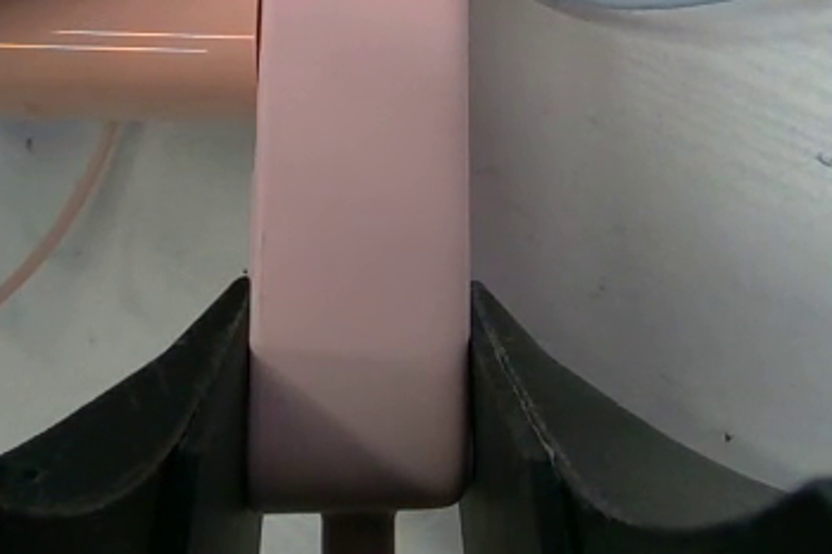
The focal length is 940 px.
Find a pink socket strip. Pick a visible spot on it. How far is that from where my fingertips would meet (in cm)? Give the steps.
Where the fingertips would meet: pixel (362, 303), depth ~ 14.9 cm
Pink socket strip: pixel (360, 234), depth ~ 11.5 cm
Forward = object depth - fingertip depth = 11.5 - 14.9 = -3.4 cm
Right of the fingertips ~ 0.0 cm
Down from the fingertips ~ -1.3 cm
Straight-line distance = sqrt(forward**2 + right**2 + down**2) = sqrt((-3.4)**2 + 0.0**2 + (-1.3)**2) = 3.6 cm
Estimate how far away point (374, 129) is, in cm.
11.8
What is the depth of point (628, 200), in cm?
16.4
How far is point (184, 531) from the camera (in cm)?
8.3
